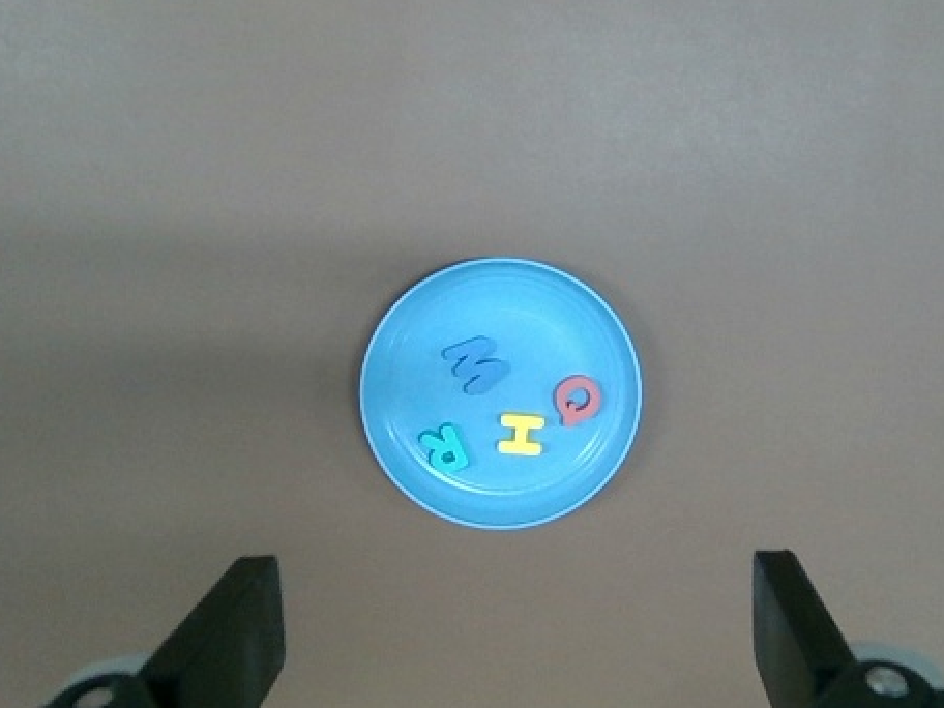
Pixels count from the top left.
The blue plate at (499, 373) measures 20 cm across.
